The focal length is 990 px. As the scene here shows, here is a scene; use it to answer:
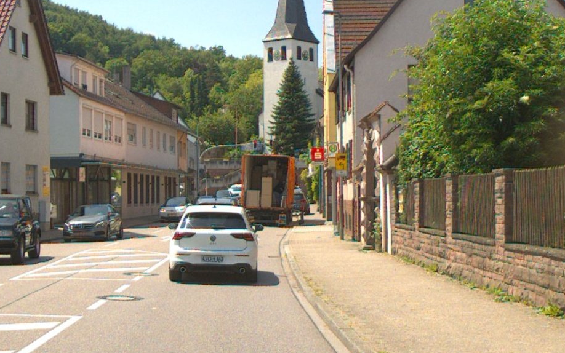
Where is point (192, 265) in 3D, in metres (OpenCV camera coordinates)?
(-1.70, 1.61, 18.66)

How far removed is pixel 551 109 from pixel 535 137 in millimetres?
658

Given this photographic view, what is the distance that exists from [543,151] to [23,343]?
445 inches

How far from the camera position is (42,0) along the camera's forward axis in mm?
46465

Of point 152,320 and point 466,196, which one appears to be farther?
point 466,196

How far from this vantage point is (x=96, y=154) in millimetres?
57635

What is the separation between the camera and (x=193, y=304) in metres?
15.1

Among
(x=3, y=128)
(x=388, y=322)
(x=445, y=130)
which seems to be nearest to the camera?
(x=388, y=322)

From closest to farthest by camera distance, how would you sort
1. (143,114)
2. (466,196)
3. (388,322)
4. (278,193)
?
(388,322) < (466,196) < (278,193) < (143,114)

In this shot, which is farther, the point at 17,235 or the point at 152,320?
the point at 17,235

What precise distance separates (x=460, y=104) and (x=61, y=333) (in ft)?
35.9

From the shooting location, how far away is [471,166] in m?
20.3

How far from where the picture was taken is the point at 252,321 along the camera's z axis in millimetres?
13031

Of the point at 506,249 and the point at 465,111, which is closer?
the point at 506,249

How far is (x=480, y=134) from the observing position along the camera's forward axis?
1915 cm

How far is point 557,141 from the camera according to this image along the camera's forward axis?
18763 mm

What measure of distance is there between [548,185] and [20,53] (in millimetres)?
35807

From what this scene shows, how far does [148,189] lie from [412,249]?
167ft

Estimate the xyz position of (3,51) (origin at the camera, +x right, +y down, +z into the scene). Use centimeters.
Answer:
(-1222, -522, 4299)

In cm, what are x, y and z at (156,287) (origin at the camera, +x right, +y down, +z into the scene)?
(-230, 193, 1798)

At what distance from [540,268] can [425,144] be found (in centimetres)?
960

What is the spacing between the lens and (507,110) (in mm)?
19002

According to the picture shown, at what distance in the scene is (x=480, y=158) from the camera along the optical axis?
19.0 m
